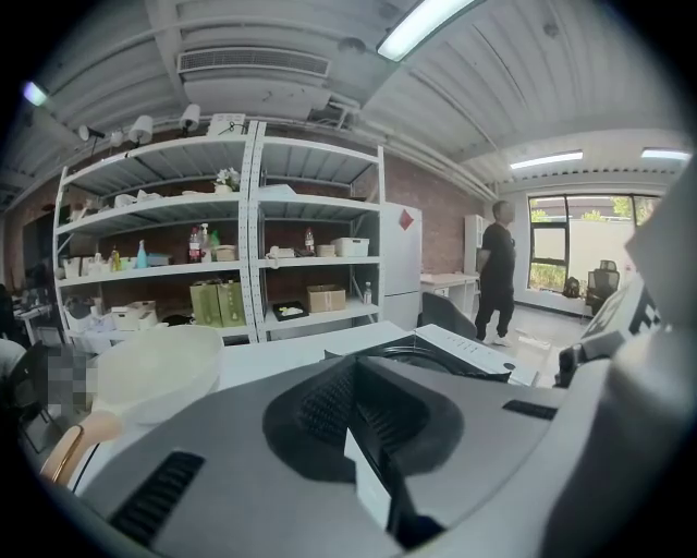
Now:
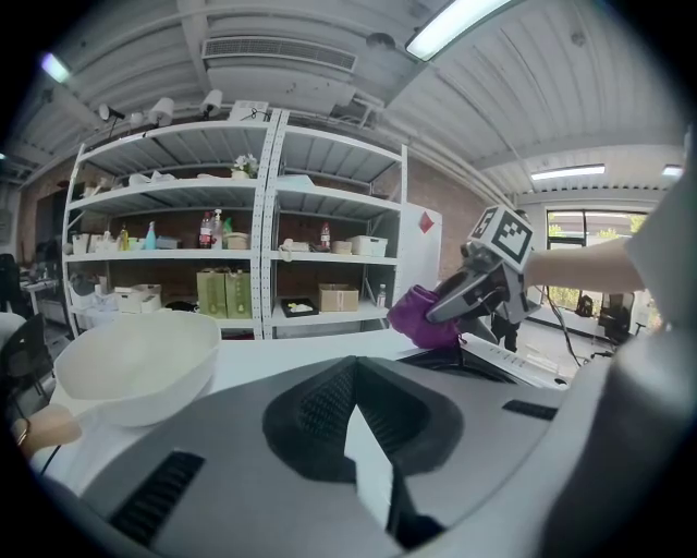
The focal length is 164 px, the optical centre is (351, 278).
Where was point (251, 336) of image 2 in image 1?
[246, 341]
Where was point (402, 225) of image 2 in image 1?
[382, 224]
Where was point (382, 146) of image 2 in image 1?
[360, 148]
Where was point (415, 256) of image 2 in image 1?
[397, 253]
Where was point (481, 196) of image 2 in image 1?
[462, 188]
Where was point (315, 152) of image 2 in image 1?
[294, 159]
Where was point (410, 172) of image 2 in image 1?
[388, 172]
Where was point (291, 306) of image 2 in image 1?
[282, 310]
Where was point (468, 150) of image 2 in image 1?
[446, 145]
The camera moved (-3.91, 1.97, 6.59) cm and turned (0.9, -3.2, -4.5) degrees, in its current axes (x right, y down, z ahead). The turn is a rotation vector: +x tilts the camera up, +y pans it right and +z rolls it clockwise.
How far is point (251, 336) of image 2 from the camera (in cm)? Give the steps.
Same point in image 1: (246, 341)
Lens distortion: too large to triangulate
Depth by eye ≈ 119.4 cm
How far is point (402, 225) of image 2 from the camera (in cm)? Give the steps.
Same point in image 1: (382, 224)
Lens distortion: small
With the camera's turn undone = (382, 224) rotated by (-0.9, 3.2, 4.5) degrees = (396, 229)
Disparity in x = 396 - 402 = -6 px, too small to triangulate
Depth by eye ≈ 123.5 cm
